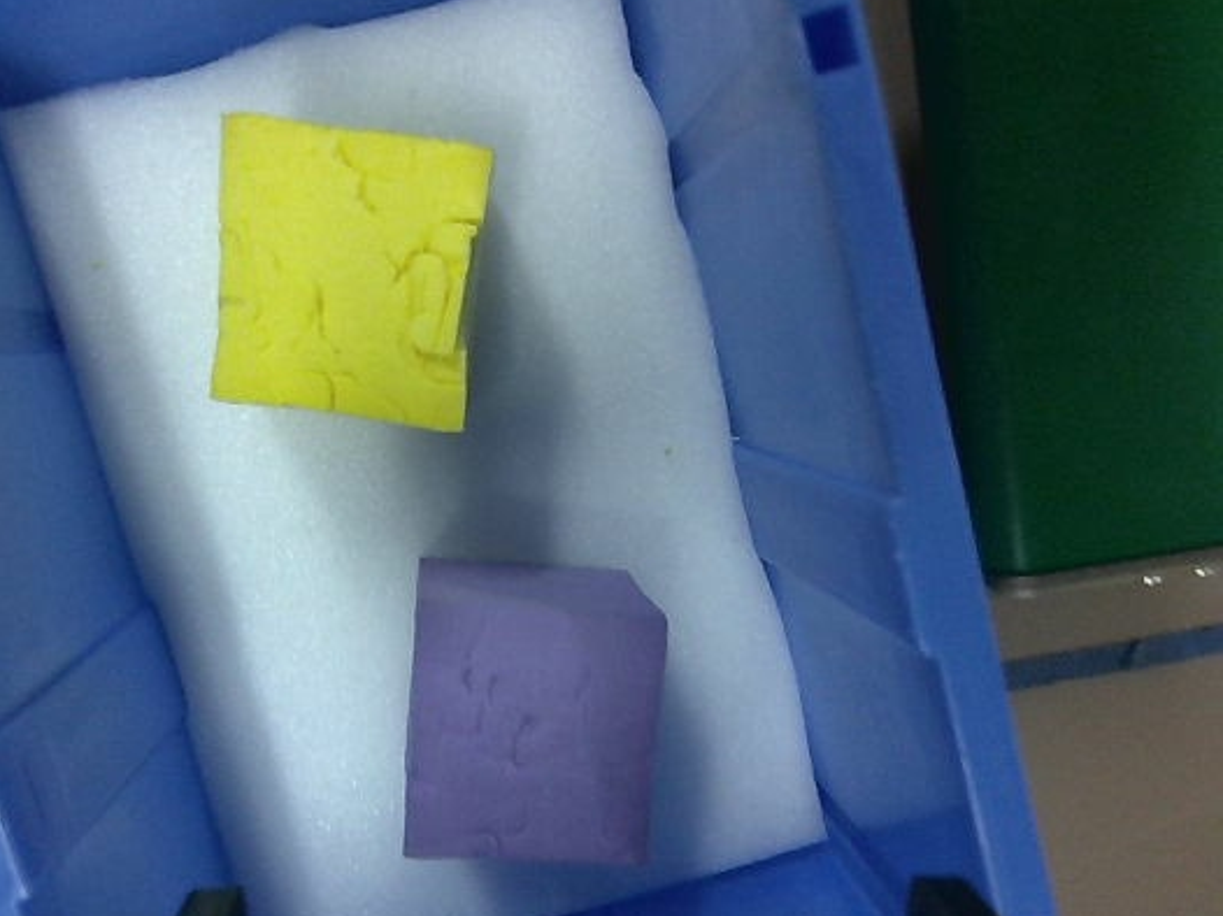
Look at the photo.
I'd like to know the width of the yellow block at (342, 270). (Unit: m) 0.053 meters
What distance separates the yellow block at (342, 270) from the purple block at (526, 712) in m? 0.104 meters
